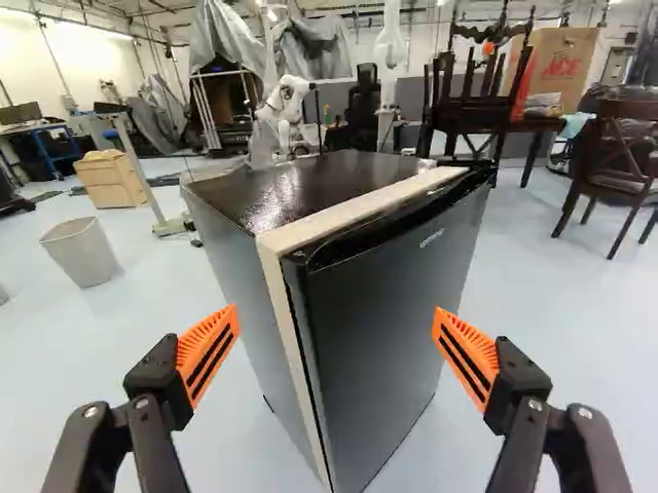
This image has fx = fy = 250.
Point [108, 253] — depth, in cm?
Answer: Approx. 161.8cm
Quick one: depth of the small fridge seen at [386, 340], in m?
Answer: Approx. 0.416m
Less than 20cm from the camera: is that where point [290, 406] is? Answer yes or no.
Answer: No
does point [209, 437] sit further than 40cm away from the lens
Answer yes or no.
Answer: Yes
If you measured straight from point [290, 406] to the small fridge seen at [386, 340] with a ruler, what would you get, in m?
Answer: Approx. 0.307m
